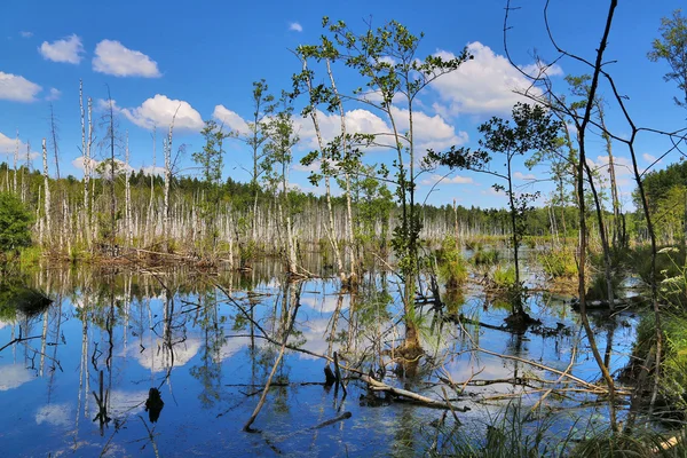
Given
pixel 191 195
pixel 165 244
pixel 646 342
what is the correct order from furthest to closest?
pixel 191 195 > pixel 165 244 > pixel 646 342

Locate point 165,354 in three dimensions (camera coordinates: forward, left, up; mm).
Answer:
(8797, 3497, -2463)

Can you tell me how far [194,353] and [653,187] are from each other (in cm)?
6661

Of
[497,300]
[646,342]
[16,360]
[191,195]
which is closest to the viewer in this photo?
[646,342]

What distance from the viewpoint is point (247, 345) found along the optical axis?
9648mm

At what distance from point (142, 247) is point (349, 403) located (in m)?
28.8

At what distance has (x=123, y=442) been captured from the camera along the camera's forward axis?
16.4ft

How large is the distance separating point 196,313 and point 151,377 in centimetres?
625

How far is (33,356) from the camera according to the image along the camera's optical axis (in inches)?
333

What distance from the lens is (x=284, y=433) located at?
17.0ft

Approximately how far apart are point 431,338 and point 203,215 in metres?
21.9

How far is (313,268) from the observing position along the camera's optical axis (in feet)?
97.6

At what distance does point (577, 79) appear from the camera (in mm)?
22453

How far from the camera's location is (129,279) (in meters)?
21.3

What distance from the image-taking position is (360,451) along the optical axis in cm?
471

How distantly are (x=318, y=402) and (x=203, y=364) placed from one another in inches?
116

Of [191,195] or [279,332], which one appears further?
[191,195]

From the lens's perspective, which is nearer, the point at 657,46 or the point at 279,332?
the point at 279,332

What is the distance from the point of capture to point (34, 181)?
182ft

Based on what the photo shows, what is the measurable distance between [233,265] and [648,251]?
21.7 m

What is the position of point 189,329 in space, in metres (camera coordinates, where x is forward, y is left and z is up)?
(11.29, 3.88, -2.53)

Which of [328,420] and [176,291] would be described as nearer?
[328,420]

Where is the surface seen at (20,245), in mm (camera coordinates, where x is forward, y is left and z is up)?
(27859, 20122, -1033)
